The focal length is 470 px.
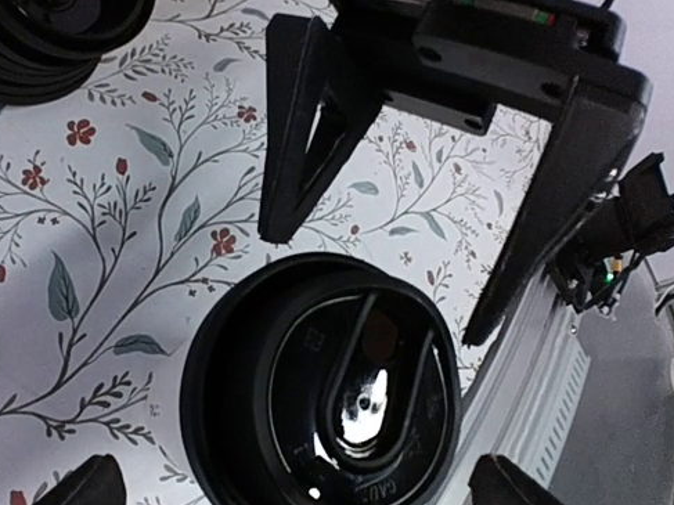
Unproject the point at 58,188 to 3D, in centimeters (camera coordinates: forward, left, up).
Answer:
(19.8, 13.3, 3.1)

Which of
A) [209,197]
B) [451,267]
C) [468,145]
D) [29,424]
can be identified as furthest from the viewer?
[468,145]

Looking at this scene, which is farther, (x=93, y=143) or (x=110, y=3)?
(x=93, y=143)

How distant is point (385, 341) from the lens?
0.419ft

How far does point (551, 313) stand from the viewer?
0.421m

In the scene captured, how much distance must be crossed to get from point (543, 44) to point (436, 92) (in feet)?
0.207

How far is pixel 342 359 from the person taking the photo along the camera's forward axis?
0.379 feet

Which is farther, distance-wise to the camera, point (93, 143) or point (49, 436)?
point (93, 143)

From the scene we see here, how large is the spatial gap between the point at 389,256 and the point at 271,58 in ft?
0.609

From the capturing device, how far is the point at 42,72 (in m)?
0.162

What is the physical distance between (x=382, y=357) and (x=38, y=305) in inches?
6.00

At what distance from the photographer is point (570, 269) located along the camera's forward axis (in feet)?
1.496

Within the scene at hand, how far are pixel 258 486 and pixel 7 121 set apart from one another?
20.8 cm

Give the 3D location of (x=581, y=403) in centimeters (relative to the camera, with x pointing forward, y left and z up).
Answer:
(41.4, -24.6, -14.9)

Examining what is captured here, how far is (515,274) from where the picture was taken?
122mm

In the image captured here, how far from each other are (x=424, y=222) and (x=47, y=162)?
0.255 metres

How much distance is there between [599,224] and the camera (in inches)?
18.02

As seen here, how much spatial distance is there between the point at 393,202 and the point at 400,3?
20.1 cm

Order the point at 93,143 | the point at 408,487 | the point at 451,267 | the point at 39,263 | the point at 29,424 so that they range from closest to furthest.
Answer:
the point at 408,487, the point at 29,424, the point at 39,263, the point at 93,143, the point at 451,267

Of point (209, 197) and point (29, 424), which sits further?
point (209, 197)

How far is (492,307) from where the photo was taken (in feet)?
0.415

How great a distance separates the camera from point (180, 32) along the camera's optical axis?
0.269m

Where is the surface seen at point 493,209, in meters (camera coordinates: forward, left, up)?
(0.413, -0.142, 0.038)
